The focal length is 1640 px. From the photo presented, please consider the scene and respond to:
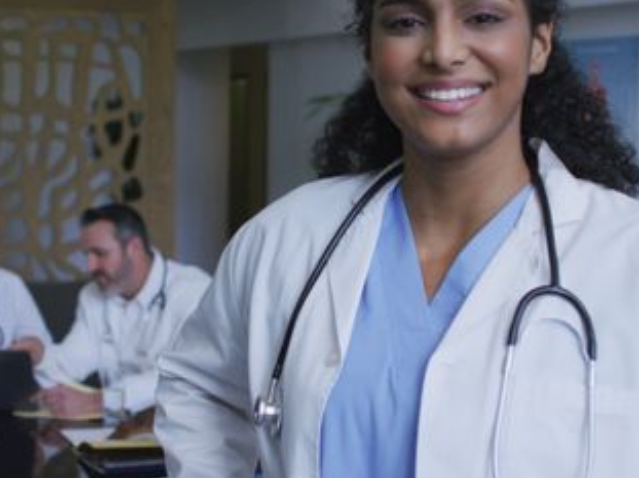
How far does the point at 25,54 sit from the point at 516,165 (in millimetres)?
6420

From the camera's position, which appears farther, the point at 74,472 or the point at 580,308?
the point at 74,472

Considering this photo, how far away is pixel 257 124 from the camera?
9549 millimetres

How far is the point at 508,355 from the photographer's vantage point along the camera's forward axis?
150 centimetres

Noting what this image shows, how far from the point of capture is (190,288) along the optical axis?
5.08 m

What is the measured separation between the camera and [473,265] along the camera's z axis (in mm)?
1621

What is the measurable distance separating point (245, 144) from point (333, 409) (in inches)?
328

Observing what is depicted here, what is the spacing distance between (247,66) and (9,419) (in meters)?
5.38

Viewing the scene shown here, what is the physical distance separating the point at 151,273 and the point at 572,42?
1998 millimetres

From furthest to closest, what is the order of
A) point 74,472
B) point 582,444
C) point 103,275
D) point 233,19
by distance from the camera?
1. point 233,19
2. point 103,275
3. point 74,472
4. point 582,444

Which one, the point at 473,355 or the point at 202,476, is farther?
the point at 202,476

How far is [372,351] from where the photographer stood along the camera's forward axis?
1.60 metres

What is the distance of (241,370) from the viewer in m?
1.79

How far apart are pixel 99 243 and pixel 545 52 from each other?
348cm

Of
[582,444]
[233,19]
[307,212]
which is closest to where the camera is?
[582,444]

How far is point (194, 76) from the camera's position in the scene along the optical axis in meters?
10.3

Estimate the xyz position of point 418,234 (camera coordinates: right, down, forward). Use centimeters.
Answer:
(10, 0, 169)

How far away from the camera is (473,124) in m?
1.58

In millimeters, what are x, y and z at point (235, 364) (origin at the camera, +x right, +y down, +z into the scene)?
(-92, 137, 1792)

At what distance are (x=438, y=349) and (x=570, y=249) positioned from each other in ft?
0.51

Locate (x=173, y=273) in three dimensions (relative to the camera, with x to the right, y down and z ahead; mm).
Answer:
(-459, 110, 5144)

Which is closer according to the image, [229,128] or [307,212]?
[307,212]

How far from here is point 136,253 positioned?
16.7ft
